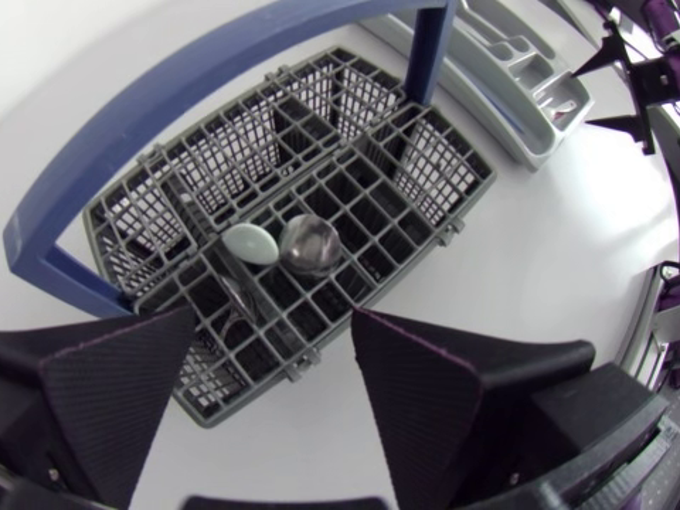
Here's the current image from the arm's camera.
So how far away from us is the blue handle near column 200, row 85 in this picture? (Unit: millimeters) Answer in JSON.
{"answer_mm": 68}
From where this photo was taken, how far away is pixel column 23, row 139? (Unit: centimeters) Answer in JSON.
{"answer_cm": 28.8}
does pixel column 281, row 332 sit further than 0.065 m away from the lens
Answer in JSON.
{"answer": true}
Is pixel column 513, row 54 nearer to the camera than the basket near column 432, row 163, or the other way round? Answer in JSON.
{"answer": "basket near column 432, row 163"}
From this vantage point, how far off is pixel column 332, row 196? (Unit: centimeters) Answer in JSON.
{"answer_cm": 16.5}
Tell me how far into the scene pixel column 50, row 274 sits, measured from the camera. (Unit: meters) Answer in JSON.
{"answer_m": 0.073}
